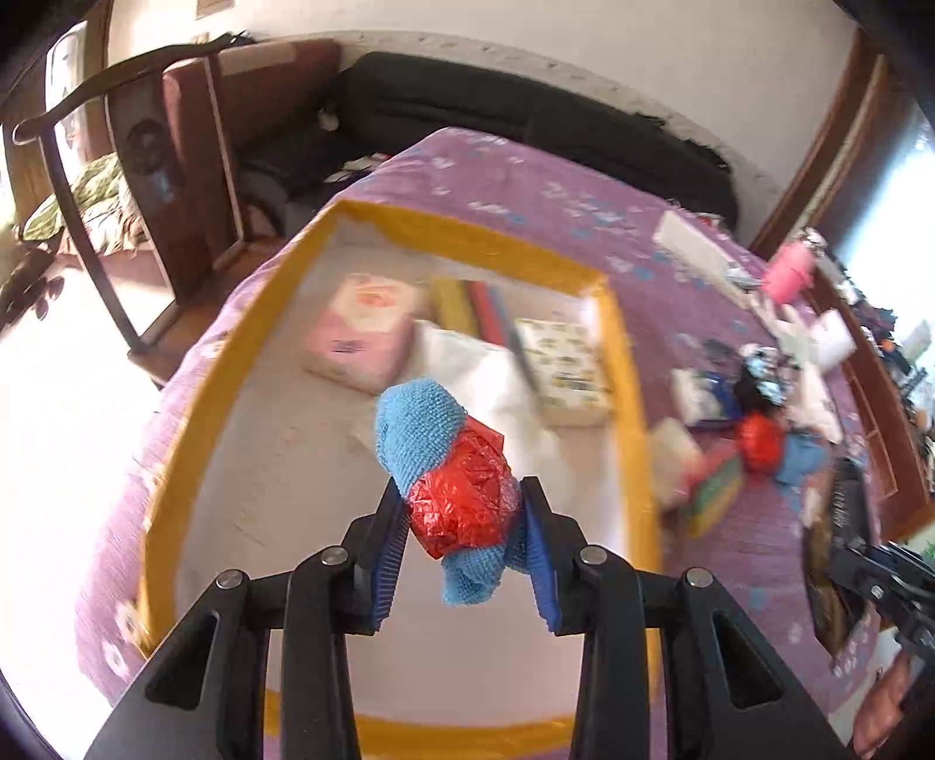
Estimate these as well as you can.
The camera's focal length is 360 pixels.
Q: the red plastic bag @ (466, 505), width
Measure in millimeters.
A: 28 mm
